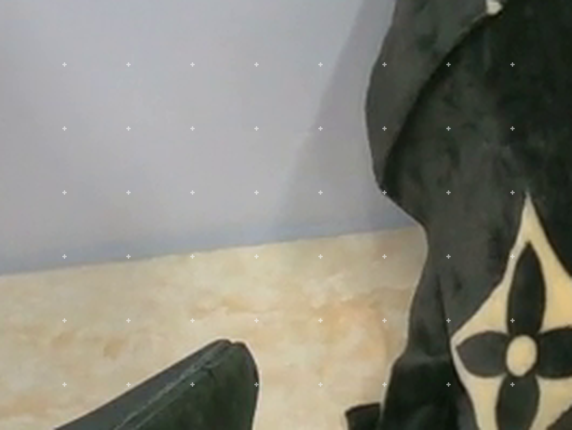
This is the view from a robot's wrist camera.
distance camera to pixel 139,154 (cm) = 72
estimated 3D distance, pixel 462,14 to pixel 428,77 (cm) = 4
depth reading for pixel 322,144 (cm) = 72
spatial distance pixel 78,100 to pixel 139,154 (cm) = 6
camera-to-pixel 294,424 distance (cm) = 62
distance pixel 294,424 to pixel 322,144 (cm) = 21
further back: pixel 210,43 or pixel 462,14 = pixel 210,43
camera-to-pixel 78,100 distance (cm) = 69
